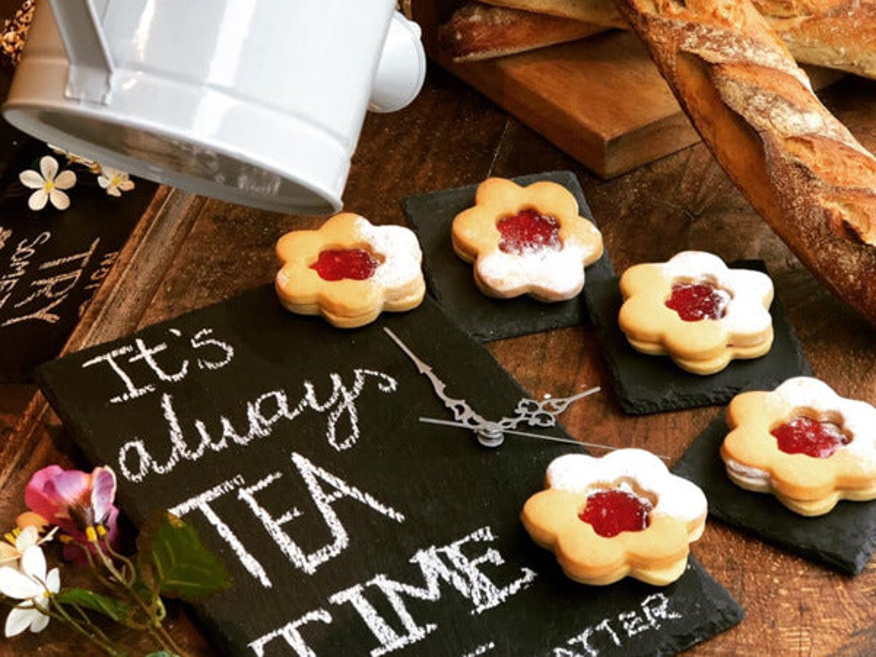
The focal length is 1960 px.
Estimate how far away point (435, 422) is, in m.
0.85
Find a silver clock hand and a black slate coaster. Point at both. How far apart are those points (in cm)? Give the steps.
Silver clock hand: at (530, 435), depth ≈ 84.6 cm
Black slate coaster: at (672, 380), depth ≈ 87.2 cm
Offset across the image ≈ 6.8 cm
Depth offset = 87.2 − 84.6 = 2.6 cm
Straight-line distance = √(offset across the image² + depth offset²) = √(6.8² + 2.6²) = 7.3 cm
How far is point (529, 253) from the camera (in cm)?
91.6
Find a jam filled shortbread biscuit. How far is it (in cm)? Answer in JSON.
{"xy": [616, 517], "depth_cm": 79.9}
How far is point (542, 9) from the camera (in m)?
1.00
